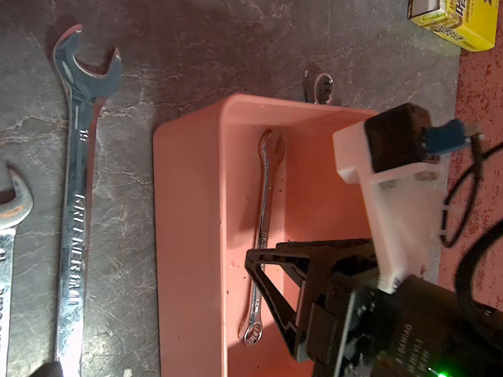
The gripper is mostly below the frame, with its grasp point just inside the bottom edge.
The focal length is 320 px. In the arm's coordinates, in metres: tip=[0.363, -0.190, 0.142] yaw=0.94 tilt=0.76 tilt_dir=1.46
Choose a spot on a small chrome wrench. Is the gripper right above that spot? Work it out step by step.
Small chrome wrench: at (264, 218)
Where the gripper would land: (88, 267)
Offset right in the image ≈ 0.155 m
Offset up in the image ≈ 0.008 m
Image right, in the arm's axes = (cos(yaw), sin(yaw)) = (cos(0.94), sin(0.94)) = (0.590, 0.808)
Image up, in the arm's axes = (-sin(yaw), cos(yaw)) = (-0.808, 0.590)
Move = offset right · image right + offset up · image up = 0.155 · (0.590, 0.808) + 0.008 · (-0.808, 0.590) = (0.085, 0.130) m
Target = tip + move = (0.363, -0.190) + (0.085, 0.130) = (0.448, -0.060) m
Length of the move = √(0.085² + 0.130²) = 0.155 m
Lined up (within 0.02 m)? 0.155 ≥ 0.02, so no
